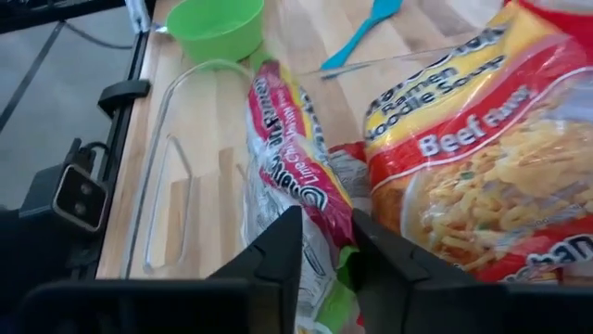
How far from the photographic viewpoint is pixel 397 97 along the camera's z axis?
0.480 feet

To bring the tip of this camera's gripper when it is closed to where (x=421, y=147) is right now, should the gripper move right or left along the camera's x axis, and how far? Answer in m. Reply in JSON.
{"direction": "right", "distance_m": 0.039}

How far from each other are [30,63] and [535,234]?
2.322m

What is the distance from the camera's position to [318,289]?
0.104 meters

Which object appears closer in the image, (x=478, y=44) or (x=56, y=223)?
(x=478, y=44)

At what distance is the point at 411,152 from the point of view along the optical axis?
0.122m

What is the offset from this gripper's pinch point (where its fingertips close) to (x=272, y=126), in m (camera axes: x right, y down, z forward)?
(-0.022, -0.039, 0.036)

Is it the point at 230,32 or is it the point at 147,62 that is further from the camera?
the point at 147,62

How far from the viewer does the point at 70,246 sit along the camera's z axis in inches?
9.44

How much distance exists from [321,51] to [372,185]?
261mm

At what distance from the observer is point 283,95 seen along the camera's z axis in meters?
0.154

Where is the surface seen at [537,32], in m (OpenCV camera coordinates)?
(0.102, -0.057, 0.126)

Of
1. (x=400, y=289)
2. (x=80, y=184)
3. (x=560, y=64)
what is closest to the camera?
(x=400, y=289)

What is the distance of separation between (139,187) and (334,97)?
205mm

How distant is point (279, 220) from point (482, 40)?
0.126 meters

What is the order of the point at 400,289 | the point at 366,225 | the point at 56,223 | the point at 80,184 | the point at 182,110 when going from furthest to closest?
the point at 182,110
the point at 80,184
the point at 56,223
the point at 366,225
the point at 400,289

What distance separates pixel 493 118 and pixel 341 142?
159 millimetres

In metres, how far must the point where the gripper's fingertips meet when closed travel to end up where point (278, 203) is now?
0.023

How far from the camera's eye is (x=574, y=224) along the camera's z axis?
3.70 inches

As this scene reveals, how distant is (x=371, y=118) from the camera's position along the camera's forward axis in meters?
0.152

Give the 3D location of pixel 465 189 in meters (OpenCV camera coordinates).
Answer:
(0.059, 0.007, 0.105)

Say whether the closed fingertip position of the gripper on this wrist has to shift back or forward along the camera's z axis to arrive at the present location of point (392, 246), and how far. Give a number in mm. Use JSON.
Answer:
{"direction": "back", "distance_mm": 36}

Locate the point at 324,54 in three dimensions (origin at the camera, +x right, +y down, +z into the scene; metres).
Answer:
(0.033, -0.133, 0.350)

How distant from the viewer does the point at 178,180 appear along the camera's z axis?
27.3 centimetres

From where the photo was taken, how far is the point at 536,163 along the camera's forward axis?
0.100 meters

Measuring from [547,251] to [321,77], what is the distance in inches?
10.55

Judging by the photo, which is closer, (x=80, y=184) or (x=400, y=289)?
(x=400, y=289)
